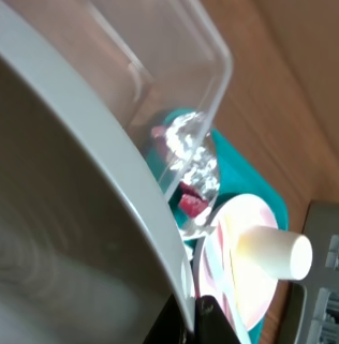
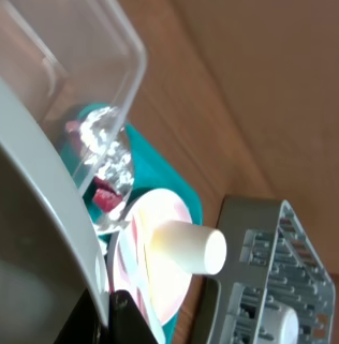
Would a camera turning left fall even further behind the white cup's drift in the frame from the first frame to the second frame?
no

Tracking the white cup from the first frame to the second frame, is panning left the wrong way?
no

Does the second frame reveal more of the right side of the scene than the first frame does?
yes

